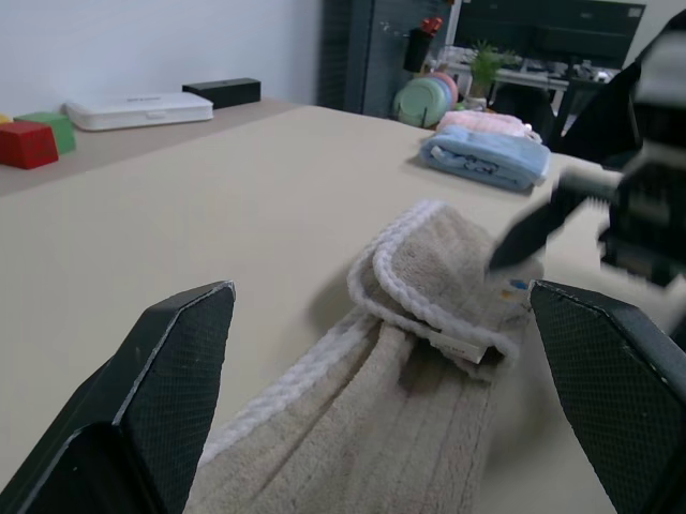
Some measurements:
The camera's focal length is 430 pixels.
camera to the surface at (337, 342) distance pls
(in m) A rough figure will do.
0.24
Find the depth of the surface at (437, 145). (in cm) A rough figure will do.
57
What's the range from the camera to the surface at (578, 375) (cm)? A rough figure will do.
8
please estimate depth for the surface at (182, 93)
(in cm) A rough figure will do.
70
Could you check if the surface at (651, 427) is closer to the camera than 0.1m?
yep
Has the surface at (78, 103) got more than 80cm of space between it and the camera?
nope
